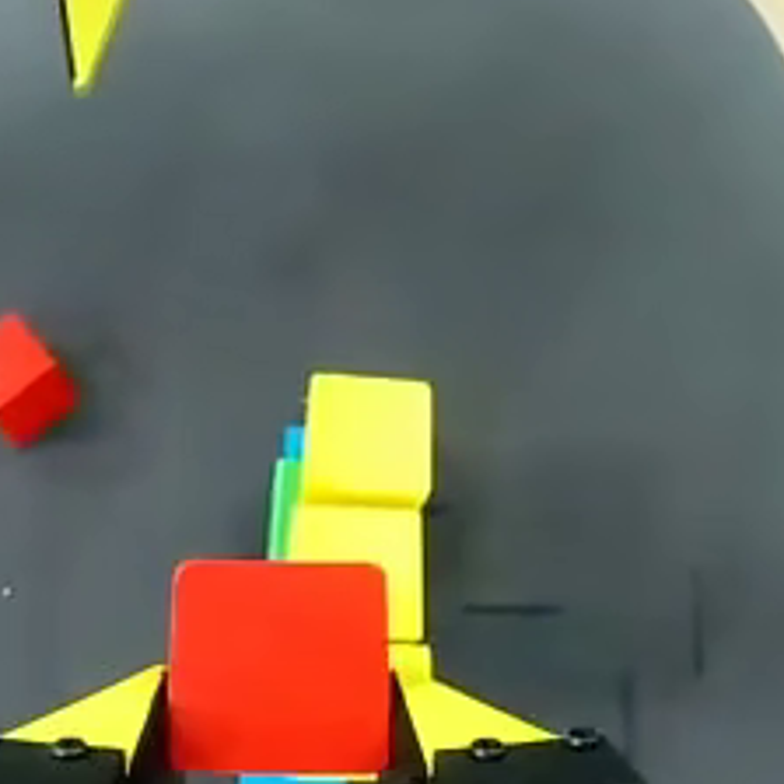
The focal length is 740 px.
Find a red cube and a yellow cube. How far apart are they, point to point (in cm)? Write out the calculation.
Red cube: at (278, 677), depth ≈ 9.2 cm
Yellow cube: at (365, 425), depth ≈ 17.7 cm
Difference in the image plane ≈ 3.6 cm
Depth difference = 17.7 - 9.2 = 8.5 cm
Straight-line distance = sqrt(difference in the image plane^2 + depth difference^2) = sqrt(3.6^2 + 8.5^2) = 9.2 cm
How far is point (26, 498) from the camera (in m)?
0.256
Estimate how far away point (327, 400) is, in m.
0.179
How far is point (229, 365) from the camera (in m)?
0.284
